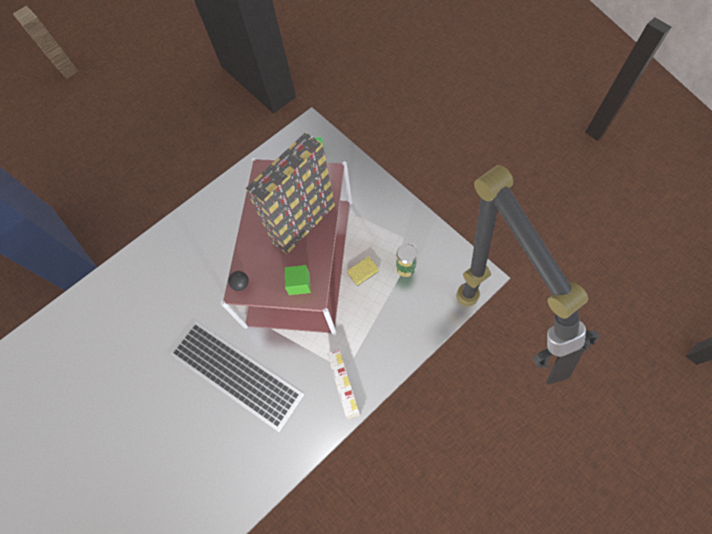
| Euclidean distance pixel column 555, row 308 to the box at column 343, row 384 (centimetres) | 64 |
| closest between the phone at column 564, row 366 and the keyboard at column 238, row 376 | phone |
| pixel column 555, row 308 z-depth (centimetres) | 104 |
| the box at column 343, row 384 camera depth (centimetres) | 140 |
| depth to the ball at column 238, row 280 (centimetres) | 132 |
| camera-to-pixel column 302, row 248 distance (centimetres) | 141 |
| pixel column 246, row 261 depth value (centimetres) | 141 |
